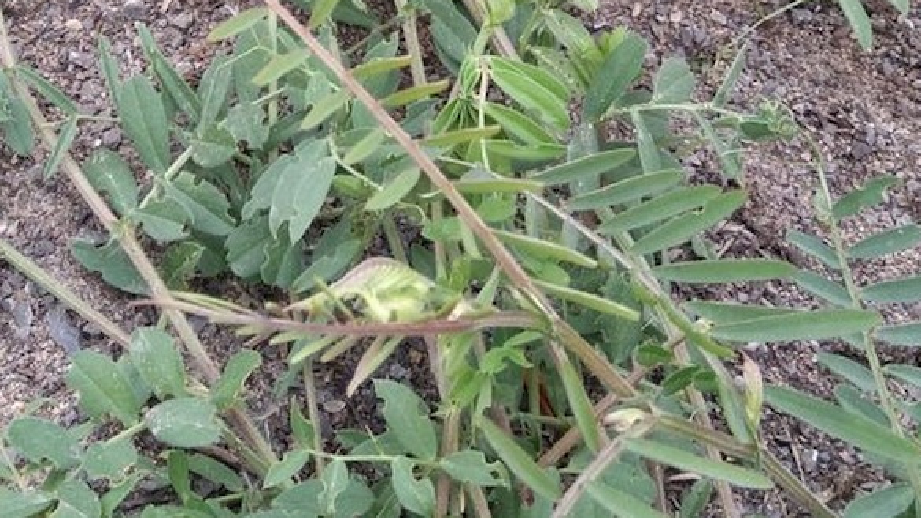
Which is closest to the camera between the green leaflet seen at <800, 326> and point <770, 71>?
Answer:
green leaflet seen at <800, 326>
Which is closest to the camera between point <854, 44> and point <98, 392>?
Answer:
point <98, 392>
what depth is point <857, 158> at
Answer in cm. No need to be exact.
Answer:
45
How distant is point <770, 71> from the green leaflet seen at <800, 326>? Answer in cm. No need to be exact.
Answer:
11
Estimate, in the real 3D scene, the distance from point <854, 44> to point <98, 392>. Answer in cm. No need to be exact.
Answer:
18
